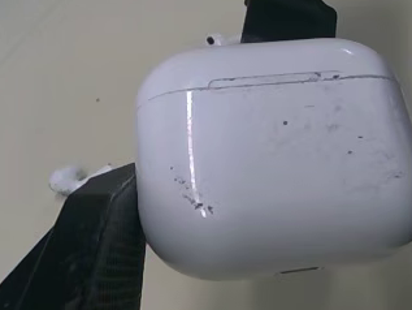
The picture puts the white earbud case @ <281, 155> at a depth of 80 mm.
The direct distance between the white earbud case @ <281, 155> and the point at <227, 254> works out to 18 mm.
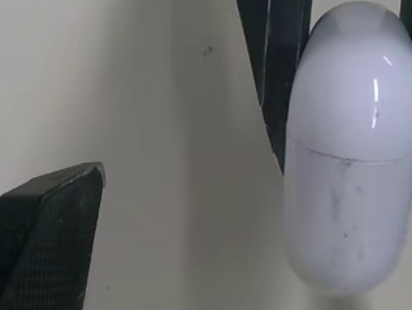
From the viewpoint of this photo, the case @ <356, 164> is 76 mm away.
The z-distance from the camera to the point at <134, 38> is 192 mm.
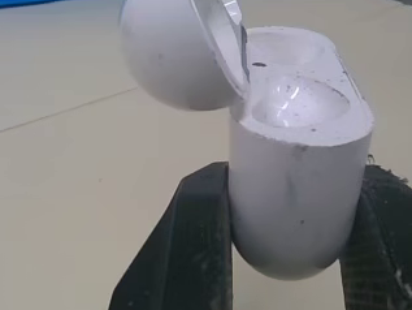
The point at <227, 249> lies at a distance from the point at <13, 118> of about 264 mm.
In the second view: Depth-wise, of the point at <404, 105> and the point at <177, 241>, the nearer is the point at <404, 105>.
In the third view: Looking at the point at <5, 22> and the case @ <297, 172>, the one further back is the point at <5, 22>.
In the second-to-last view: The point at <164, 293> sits 143 mm from the camera.
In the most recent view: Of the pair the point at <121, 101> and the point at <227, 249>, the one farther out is the point at <121, 101>.
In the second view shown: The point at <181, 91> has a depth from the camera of 180 mm.
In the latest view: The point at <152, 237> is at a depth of 71 mm.
